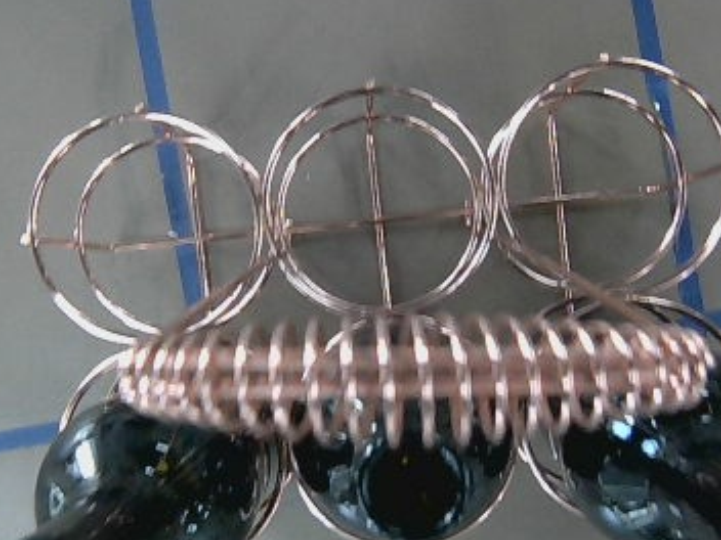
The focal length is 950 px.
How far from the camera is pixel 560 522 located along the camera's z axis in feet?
1.511

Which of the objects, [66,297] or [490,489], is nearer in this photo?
[490,489]

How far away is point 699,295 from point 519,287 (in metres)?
0.088

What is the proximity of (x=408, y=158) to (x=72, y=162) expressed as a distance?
0.539ft

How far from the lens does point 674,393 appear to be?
148 mm

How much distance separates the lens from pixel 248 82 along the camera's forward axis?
46.4cm

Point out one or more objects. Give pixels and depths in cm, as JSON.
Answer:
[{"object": "wine basket", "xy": [371, 223], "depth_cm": 46.0}, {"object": "braided handle", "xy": [410, 375], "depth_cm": 14.0}]

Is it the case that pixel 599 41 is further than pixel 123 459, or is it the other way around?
pixel 599 41

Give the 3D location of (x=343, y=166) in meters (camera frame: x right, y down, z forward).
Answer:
(-0.008, -0.050, 0.462)

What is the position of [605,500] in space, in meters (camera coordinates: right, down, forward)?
(0.081, 0.076, 0.308)

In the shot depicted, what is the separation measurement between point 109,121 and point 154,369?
0.812 feet

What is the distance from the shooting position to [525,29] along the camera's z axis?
1.503ft

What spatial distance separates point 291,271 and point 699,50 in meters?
0.222

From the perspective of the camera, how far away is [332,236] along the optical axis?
46.3 cm

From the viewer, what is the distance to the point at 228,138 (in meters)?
0.464

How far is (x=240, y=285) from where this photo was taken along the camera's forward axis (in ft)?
1.510

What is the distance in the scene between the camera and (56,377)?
0.470 metres
